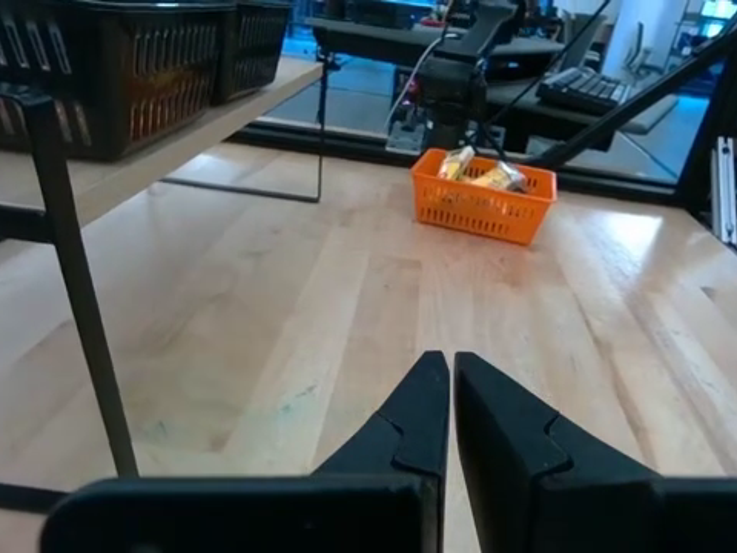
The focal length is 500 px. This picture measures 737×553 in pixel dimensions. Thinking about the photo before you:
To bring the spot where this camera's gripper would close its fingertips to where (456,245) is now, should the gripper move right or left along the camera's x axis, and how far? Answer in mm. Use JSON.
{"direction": "right", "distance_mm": 74}

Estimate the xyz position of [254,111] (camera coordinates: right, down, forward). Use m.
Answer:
(-0.072, -0.104, 0.320)

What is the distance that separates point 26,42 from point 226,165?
1.653ft

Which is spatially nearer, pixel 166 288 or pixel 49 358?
pixel 49 358

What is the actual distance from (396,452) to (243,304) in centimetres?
33.6

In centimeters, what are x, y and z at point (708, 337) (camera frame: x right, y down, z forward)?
(28.7, 5.1, 39.8)

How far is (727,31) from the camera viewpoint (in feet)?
1.934

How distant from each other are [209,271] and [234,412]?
16.5 centimetres

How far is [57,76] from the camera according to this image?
167 millimetres

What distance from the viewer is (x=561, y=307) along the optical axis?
42.0 cm

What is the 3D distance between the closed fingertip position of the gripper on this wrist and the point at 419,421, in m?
0.038

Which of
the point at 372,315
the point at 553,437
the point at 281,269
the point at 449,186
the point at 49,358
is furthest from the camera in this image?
the point at 449,186

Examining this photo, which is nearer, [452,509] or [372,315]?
[452,509]

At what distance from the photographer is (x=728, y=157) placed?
62.7cm

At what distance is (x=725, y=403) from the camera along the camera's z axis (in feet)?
1.075

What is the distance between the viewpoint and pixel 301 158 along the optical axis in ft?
2.308

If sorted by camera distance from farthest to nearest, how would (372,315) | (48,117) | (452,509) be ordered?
(372,315) → (452,509) → (48,117)

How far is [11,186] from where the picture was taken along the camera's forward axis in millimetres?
163

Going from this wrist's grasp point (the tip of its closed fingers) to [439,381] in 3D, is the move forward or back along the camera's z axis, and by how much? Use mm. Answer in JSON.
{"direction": "back", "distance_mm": 21}

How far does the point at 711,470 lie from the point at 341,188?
474 mm

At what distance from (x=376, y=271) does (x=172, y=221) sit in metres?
0.209

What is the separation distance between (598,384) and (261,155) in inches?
21.04

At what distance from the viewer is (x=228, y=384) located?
0.308 m

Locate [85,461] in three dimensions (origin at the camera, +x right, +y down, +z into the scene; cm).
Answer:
(-14.0, 9.2, 25.3)

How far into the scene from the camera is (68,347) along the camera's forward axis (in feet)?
1.067

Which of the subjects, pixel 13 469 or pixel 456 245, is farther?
pixel 456 245

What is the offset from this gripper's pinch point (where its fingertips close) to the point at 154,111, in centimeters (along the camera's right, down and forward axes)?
(-10.2, -8.6, 9.4)
